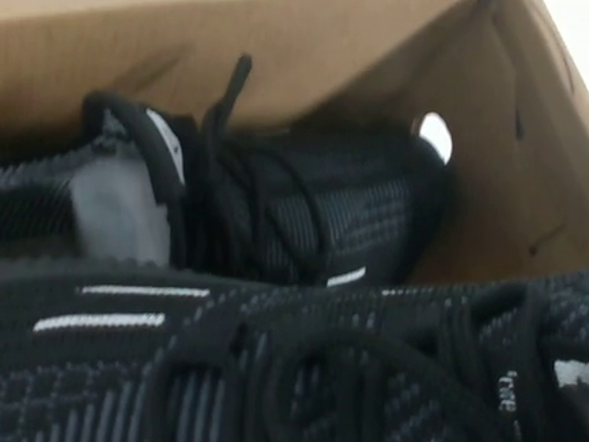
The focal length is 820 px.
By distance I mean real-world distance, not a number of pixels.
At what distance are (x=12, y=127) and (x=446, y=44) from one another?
0.183 metres

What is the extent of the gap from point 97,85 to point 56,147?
0.026m

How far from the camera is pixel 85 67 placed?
0.274 meters

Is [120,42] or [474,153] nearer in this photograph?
[120,42]

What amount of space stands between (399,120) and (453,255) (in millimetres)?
69

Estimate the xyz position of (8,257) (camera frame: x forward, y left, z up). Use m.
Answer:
(0.312, 0.107, -0.014)

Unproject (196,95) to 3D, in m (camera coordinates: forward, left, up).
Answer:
(0.317, 0.037, 0.047)

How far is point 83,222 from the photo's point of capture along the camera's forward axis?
0.306m

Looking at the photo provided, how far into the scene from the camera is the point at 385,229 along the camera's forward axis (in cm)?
33.7

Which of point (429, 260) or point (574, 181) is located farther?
point (429, 260)

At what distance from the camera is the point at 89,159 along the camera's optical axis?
0.931ft

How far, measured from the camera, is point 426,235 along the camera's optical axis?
0.361 m

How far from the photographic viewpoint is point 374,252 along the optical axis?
333 millimetres

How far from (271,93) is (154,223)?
104 millimetres

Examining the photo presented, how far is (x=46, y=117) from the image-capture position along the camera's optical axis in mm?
290

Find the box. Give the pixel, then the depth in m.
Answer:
(157, 17), 0.268 m

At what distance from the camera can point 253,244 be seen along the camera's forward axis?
28.3 centimetres
